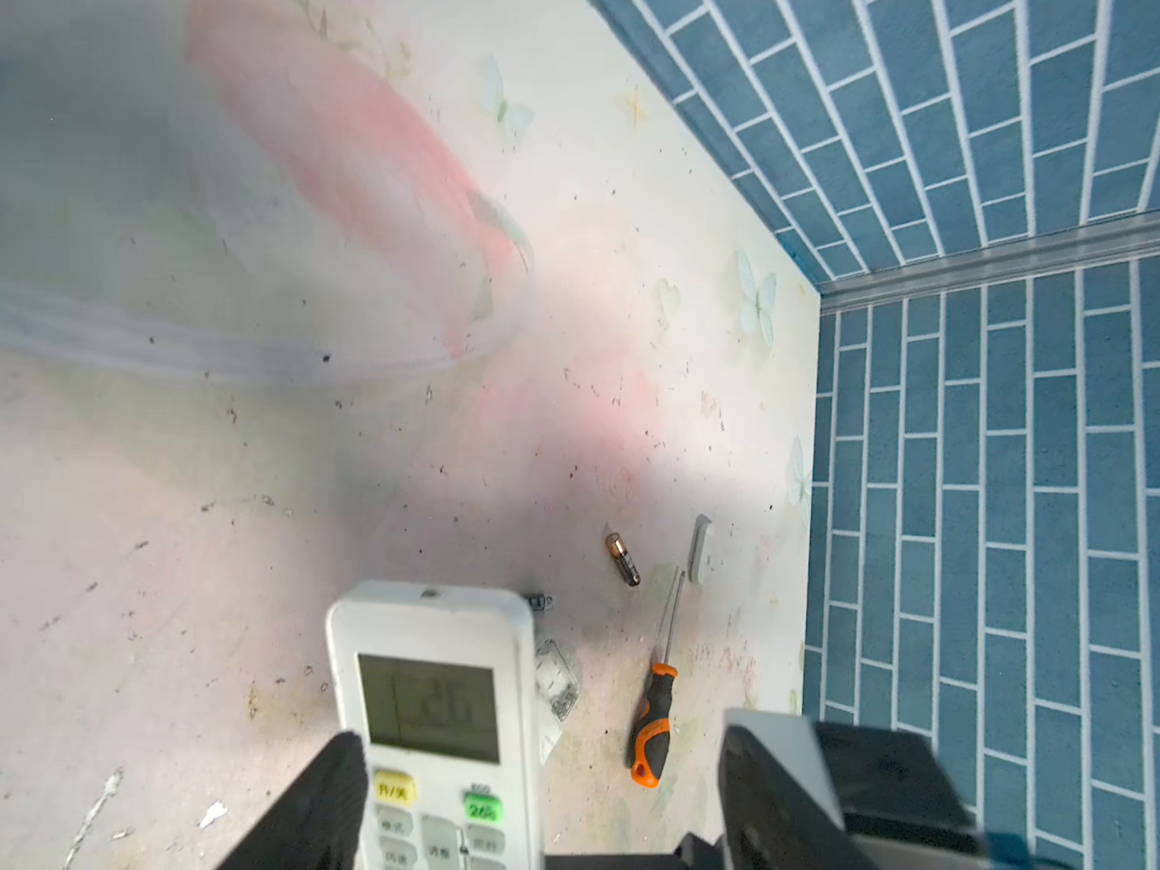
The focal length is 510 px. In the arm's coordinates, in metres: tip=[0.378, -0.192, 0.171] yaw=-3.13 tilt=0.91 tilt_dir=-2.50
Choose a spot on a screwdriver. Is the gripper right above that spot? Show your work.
Screwdriver: at (650, 738)
Going straight down, the gripper lands at: (406, 688)
Error right in the picture ≈ 0.263 m
Error up in the picture ≈ -0.135 m
Picture right, in the arm's axes = (cos(yaw), sin(yaw)) = (cos(-3.13), sin(-3.13)) = (-1.000, -0.012)
Picture up, in the arm's axes = (-sin(yaw), cos(yaw)) = (0.012, -1.000)
Move = error right × picture right + error up × picture up = 0.263 × (-1.000, -0.012) + (-0.135) × (0.012, -1.000) = (-0.265, 0.132) m
New position = tip + move = (0.378, -0.192) + (-0.265, 0.132) = (0.113, -0.060) m
Length of the move = √((-0.265)² + 0.132²) = 0.296 m
Lined up (within 0.02 m)? 0.296 ≥ 0.02, so no
